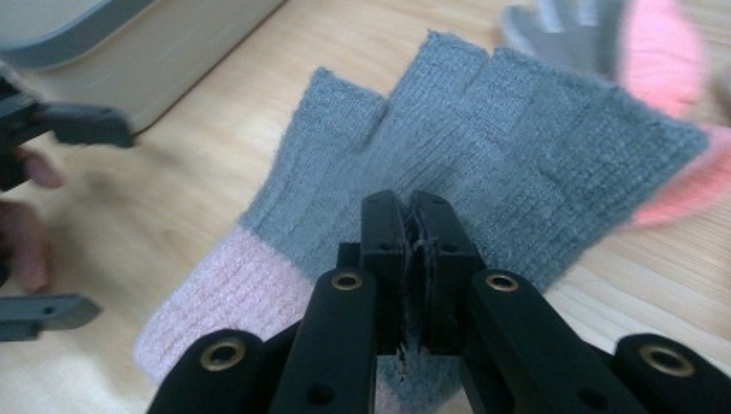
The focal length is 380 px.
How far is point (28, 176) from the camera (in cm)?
18.5
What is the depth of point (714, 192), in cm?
19.4
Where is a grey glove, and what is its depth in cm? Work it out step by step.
Position in the image: (568, 33)
Edges: (501, 25), (616, 39)
Size in the image = √((616 − 501)² + (39 − 25)²) = 116 px
Actual size ≈ 7.8 cm
Distance = focal length × actual size / size in the image = 380 × 7.8 / 116 = 25.6 cm
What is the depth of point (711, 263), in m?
0.202
